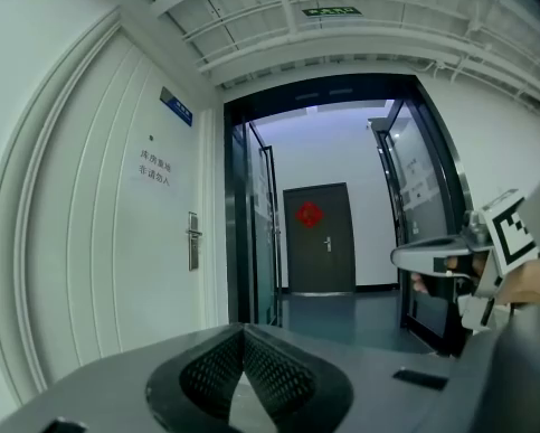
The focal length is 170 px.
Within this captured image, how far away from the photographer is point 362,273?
10.977 ft

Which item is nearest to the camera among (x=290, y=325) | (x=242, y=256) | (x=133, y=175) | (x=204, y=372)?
(x=204, y=372)

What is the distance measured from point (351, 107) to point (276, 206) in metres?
4.039

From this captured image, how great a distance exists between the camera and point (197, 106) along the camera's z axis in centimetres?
111.0

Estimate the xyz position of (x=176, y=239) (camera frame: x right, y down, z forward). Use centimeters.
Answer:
(-47.3, 11.3, 76.3)

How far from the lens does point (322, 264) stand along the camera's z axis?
3516mm

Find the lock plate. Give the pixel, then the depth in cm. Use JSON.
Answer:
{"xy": [195, 243], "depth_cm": 89.9}

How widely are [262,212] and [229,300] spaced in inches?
34.33

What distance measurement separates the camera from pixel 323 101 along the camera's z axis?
1.527 m

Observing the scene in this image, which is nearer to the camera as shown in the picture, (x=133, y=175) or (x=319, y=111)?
(x=133, y=175)

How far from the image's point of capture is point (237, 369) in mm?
80

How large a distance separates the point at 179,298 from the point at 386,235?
13.230 ft

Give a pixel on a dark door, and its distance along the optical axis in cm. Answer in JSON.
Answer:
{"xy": [319, 238], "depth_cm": 363.3}

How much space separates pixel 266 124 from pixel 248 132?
3215mm

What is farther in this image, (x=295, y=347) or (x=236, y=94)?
(x=236, y=94)

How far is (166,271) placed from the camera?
0.659 metres

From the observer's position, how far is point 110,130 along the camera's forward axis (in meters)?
0.458

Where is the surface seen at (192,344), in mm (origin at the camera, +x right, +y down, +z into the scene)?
(-38, 66, 67)

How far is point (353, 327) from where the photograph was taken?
186.2 cm
